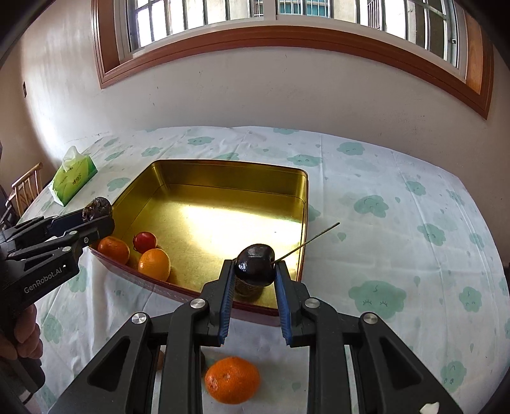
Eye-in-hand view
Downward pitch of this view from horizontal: 44°
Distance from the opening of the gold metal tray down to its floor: 5 centimetres
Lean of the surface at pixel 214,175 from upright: 2°
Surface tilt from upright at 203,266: 90°
